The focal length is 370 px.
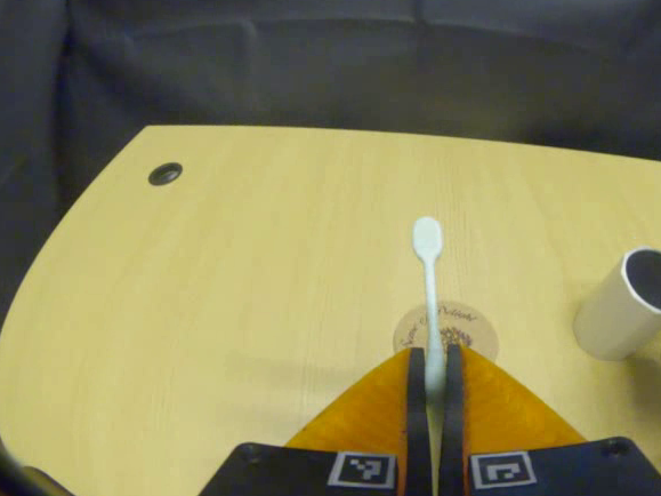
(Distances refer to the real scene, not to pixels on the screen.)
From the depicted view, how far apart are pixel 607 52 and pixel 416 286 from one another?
65.2 centimetres

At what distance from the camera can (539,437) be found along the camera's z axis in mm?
73

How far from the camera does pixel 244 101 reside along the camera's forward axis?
30.01 inches

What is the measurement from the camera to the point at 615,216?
1.374 feet

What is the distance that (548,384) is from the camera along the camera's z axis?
0.934 ft

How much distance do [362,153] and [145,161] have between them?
41.6cm

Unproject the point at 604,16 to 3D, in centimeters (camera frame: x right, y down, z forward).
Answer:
(48.9, -50.2, 41.1)

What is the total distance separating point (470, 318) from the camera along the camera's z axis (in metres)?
0.350

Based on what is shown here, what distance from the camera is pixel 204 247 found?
46.3 cm

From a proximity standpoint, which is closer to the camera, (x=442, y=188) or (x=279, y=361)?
(x=279, y=361)

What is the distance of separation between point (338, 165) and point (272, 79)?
0.328m

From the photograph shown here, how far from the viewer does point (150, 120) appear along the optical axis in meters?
0.861

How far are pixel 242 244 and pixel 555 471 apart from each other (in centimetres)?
44.3

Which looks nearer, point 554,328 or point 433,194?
point 554,328

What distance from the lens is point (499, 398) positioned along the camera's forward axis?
0.099m

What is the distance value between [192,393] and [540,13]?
2.775ft

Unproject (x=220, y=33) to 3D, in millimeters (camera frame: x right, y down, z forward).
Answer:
(-279, -502, 651)

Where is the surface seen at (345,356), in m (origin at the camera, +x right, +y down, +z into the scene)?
(0.009, 0.118, 0.342)

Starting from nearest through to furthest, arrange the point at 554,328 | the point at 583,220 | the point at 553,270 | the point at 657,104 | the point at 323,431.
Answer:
the point at 323,431 < the point at 554,328 < the point at 553,270 < the point at 583,220 < the point at 657,104

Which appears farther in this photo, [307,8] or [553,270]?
[307,8]

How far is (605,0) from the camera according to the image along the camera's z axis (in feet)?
1.259

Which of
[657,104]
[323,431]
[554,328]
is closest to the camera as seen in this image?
[323,431]

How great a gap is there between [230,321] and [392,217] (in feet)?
0.829
